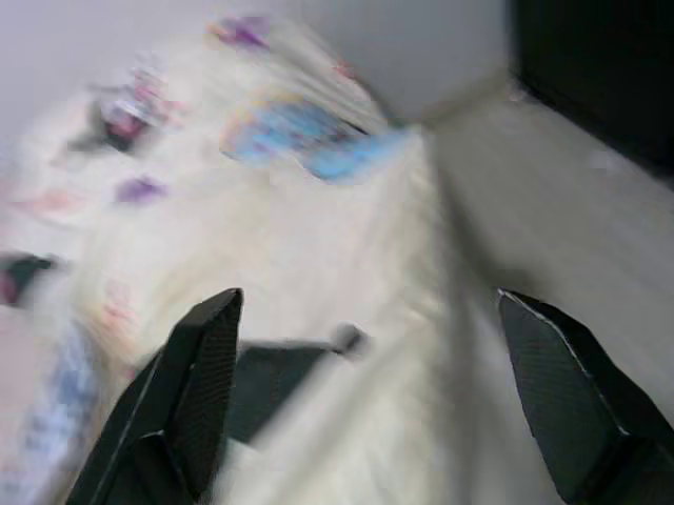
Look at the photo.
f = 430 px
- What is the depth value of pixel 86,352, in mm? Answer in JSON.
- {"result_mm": 345}
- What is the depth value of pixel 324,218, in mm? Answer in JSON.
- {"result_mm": 312}
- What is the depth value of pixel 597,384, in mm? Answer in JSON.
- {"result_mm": 72}
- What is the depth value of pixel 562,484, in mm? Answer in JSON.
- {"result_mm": 79}
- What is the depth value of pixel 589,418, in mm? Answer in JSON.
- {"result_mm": 73}
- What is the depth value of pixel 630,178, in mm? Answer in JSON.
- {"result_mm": 905}
